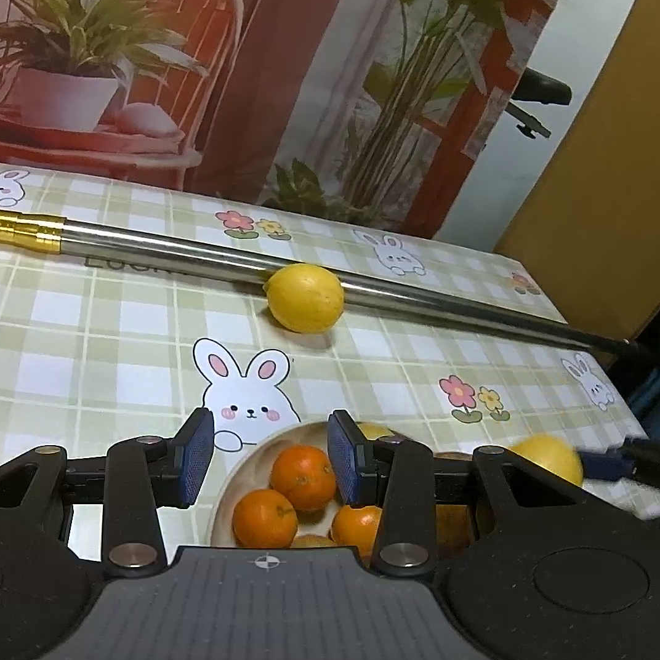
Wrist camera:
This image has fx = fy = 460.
In this image, is the lemon @ (305, 296) narrower than 0.03 meters? Reply YES or NO. NO
From this vantage point, how far off is the lemon @ (305, 296)? ~0.346 meters
Let me check the distance from the lemon @ (305, 296) to the long metal rod @ (31, 232). ~0.220 meters
